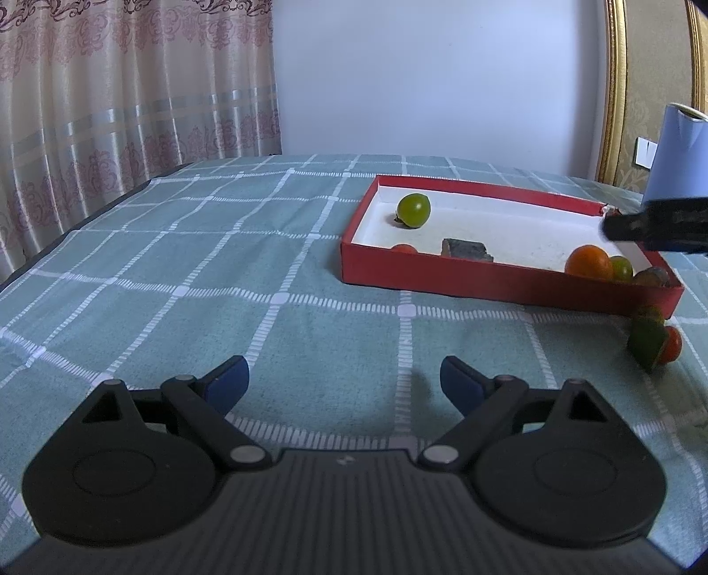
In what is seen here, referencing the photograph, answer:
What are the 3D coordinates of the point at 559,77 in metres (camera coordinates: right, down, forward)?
(0.674, -0.641, 0.732)

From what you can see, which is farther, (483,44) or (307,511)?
(483,44)

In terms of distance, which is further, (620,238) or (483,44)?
(483,44)

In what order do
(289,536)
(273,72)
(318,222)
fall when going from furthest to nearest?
(273,72)
(318,222)
(289,536)

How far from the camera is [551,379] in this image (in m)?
0.160

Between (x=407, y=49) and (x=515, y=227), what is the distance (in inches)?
35.79

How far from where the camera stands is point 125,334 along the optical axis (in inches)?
7.70

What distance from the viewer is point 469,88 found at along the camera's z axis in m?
0.886

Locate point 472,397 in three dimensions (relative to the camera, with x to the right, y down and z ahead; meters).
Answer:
(0.045, 0.041, 0.105)

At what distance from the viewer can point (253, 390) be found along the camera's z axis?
0.538 ft

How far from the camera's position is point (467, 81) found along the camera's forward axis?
2.873 feet

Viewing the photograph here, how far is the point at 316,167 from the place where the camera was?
532 millimetres

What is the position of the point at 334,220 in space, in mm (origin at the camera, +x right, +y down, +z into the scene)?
(-12, -62, 344)

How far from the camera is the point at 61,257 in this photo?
0.983 ft

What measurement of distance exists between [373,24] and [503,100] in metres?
0.508

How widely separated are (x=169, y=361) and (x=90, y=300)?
0.132m

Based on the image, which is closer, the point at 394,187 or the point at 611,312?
the point at 611,312

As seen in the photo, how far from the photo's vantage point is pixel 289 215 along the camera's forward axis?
35.7 centimetres

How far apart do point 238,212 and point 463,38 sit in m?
0.959

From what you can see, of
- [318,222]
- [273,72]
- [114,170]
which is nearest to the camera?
[318,222]

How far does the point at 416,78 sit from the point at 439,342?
1.044 meters

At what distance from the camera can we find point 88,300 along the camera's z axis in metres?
0.226

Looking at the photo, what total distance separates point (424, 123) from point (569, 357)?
3.370 feet
